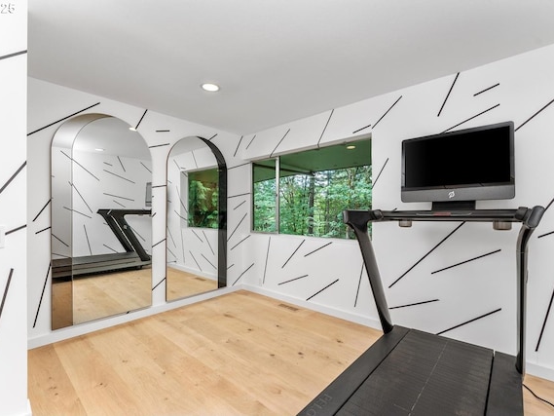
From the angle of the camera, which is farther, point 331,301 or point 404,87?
point 331,301

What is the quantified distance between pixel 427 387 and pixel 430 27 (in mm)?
2151

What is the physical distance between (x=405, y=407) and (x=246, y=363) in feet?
4.10

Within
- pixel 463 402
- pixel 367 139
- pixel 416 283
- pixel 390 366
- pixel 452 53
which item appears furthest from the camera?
pixel 367 139

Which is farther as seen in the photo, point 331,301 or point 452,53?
point 331,301

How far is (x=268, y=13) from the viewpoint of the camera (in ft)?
5.49

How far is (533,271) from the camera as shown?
2.01 metres

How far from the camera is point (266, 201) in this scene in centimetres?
422

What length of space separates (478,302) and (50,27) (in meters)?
3.64

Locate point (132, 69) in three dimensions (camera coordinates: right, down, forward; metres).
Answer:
(-1.20, -1.15, 2.37)

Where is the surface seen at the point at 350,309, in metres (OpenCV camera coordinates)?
(0.80, 1.11, 3.09)

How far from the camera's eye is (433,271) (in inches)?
96.9

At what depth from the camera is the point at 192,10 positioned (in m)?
1.67

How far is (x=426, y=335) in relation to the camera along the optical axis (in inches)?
84.0

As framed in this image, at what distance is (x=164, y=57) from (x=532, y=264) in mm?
3145

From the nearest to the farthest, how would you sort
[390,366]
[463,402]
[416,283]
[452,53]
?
[463,402] → [390,366] → [452,53] → [416,283]

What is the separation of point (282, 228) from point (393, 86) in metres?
2.21

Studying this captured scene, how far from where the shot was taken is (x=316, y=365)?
2.20m

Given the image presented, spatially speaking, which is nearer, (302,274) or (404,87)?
(404,87)

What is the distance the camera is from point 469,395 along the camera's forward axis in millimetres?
1442

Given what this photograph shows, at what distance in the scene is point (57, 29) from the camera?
72.9 inches

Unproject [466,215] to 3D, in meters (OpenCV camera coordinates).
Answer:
(1.16, 0.05, 1.71)

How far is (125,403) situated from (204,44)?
242 centimetres
